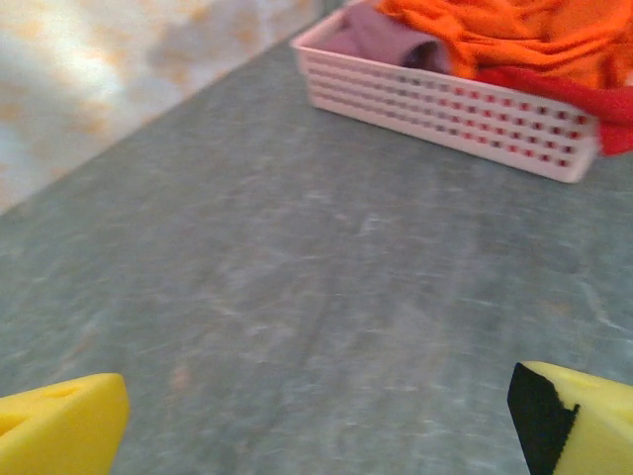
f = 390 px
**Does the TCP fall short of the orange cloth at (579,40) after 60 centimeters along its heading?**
No.

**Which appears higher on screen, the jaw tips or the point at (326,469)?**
The jaw tips.

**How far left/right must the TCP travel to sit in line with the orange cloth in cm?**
Right by 23.5 centimeters.

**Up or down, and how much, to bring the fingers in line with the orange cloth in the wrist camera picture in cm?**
Up by 8.2 centimeters.

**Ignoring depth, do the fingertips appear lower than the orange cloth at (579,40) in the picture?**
Yes.

